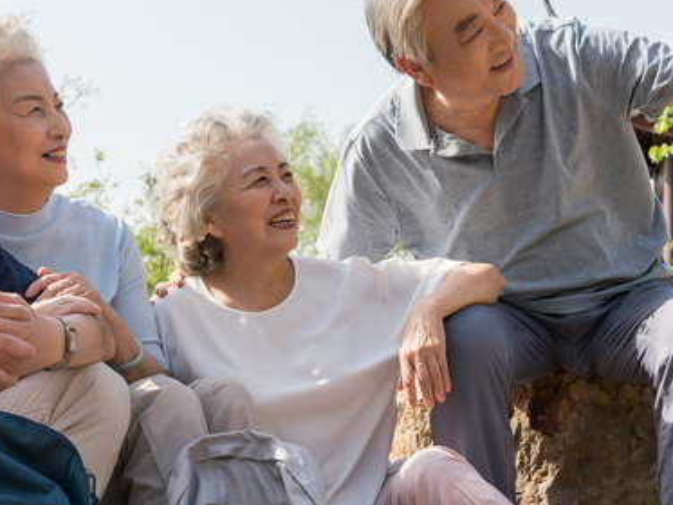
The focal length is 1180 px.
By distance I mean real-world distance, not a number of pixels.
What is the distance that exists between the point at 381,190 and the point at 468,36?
53cm

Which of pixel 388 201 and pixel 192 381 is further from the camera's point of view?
pixel 388 201

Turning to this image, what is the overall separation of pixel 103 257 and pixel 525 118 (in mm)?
1121

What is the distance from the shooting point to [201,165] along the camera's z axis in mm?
2732

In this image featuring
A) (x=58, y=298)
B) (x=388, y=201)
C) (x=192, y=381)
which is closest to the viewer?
(x=58, y=298)

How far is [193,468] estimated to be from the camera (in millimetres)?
2181

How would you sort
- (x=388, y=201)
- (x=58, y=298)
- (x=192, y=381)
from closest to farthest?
(x=58, y=298) < (x=192, y=381) < (x=388, y=201)

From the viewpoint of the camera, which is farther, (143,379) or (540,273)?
(540,273)

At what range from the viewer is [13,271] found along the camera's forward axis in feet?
7.62

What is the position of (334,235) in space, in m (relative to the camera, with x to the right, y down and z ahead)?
(-0.01, -0.04, 3.21)

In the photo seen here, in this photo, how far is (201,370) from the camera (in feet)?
8.54

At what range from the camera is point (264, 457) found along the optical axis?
218cm

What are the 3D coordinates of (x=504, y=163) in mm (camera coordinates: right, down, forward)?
(425, -225, 3052)

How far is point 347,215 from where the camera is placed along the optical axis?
3.20 meters

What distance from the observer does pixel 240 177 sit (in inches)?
106

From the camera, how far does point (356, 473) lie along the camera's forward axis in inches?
101

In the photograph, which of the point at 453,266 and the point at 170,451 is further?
the point at 453,266

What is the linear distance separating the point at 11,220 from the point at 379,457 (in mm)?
1037

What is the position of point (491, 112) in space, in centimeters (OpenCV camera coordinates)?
(39, -35, 306)

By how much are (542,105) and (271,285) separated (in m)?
0.86

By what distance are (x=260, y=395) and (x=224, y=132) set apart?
65cm

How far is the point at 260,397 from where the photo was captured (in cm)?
253

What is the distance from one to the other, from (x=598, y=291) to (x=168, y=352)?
108 centimetres
